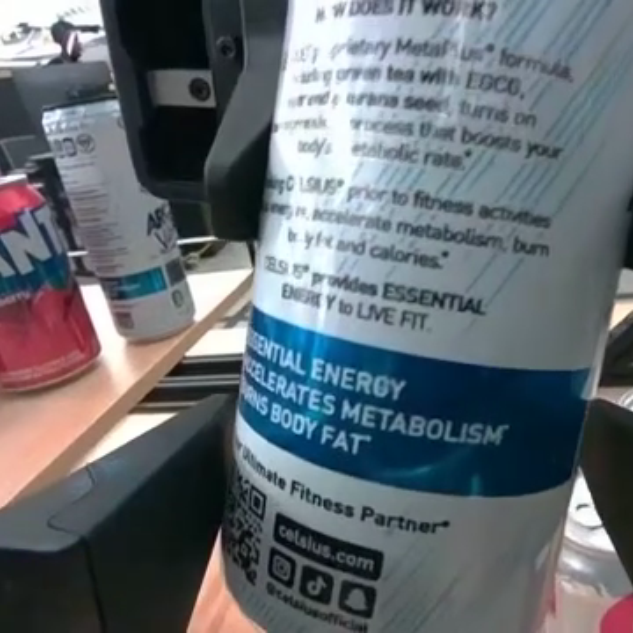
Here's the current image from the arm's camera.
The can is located 0.048 m from the end effector's fingertips.
